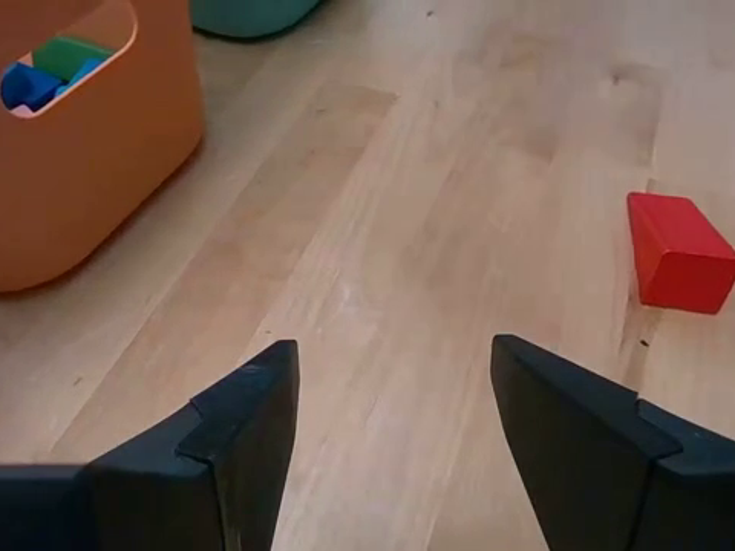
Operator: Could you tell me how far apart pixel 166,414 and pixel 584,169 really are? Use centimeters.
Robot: 22.9 cm
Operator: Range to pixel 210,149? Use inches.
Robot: 10.7 in
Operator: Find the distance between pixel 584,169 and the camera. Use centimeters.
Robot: 25.9 cm
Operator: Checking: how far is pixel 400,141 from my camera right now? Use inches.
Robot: 10.7 in
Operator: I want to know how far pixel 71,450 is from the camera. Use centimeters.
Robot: 17.9 cm
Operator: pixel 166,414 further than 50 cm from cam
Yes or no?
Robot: No
